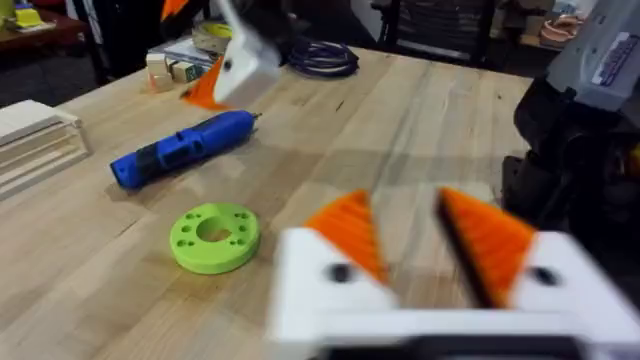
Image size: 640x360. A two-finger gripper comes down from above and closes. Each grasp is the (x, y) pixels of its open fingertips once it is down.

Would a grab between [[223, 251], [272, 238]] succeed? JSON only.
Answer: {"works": false, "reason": "finger_hits_object"}

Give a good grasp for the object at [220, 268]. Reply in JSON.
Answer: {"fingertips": [[196, 287], [214, 238]]}

